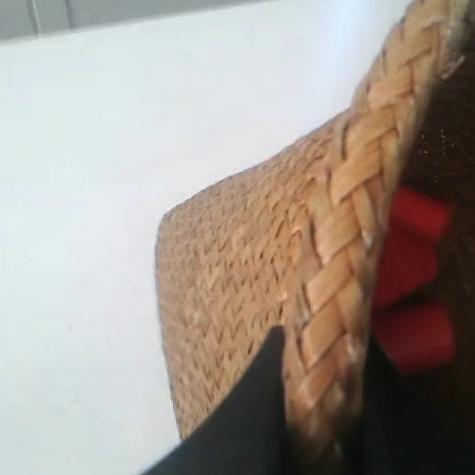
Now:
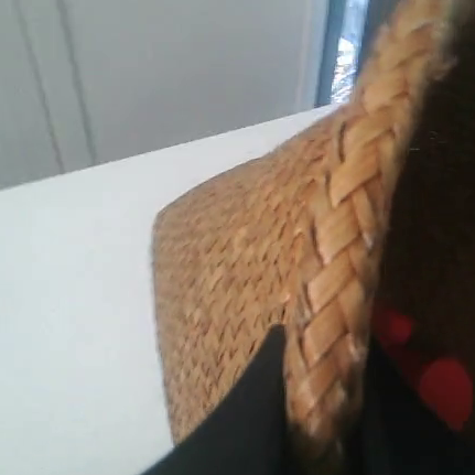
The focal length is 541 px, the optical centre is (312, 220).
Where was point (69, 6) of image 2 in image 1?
out of view
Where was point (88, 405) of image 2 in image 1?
[71, 318]
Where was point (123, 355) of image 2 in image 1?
[110, 267]
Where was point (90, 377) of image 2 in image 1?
[73, 289]
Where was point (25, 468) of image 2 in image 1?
[1, 382]
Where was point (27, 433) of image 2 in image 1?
[2, 345]
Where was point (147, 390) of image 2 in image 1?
[135, 306]
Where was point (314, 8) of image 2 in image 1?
out of view
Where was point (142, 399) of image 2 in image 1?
[130, 315]
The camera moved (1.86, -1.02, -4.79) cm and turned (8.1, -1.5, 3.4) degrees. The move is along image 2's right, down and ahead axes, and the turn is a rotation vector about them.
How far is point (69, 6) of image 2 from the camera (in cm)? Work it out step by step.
Same point in image 1: out of view, so can't triangulate
Depth ~ 94.5 cm
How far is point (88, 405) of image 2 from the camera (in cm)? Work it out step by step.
Same point in image 1: (71, 318)
Lens distortion: small
Without the rotation = (71, 318) rotated by (-8.1, 1.5, -3.4) degrees = (88, 412)
Parallax in y = 412 - 405 = 7 px, too small to triangulate
Depth ~ 46.1 cm
